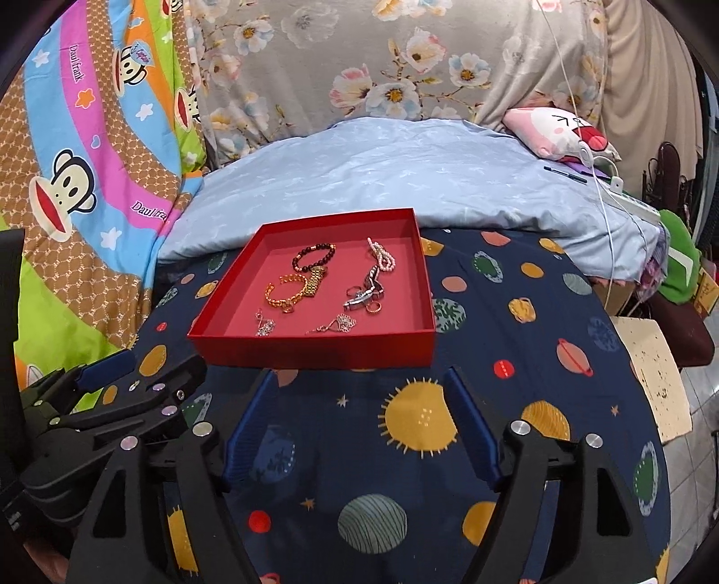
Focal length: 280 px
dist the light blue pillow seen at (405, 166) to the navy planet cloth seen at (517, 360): 537 millimetres
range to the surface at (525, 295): 297 millimetres
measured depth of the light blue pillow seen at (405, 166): 609 millimetres
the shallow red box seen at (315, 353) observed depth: 241 millimetres
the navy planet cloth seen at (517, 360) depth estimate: 234 millimetres
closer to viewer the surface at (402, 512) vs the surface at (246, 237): the surface at (402, 512)
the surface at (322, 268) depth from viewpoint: 367 millimetres
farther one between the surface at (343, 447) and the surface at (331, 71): the surface at (331, 71)
